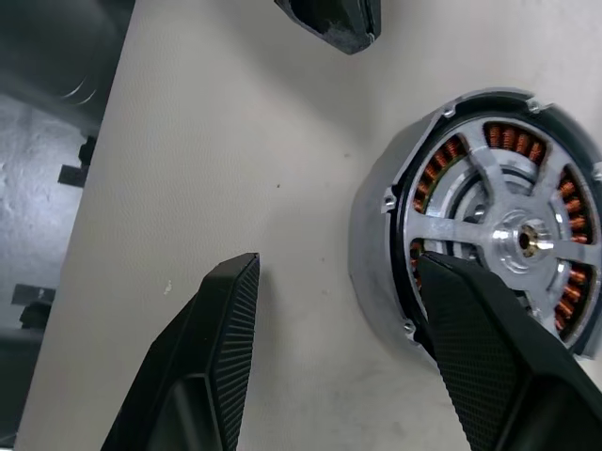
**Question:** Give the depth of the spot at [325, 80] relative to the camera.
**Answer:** Roughly 12.6 centimetres.

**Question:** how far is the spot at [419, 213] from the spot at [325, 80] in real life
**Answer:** Approximately 5.5 centimetres.

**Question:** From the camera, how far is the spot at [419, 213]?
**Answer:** Close to 11.3 centimetres.

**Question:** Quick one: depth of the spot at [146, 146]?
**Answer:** I'd estimate 10.9 centimetres.

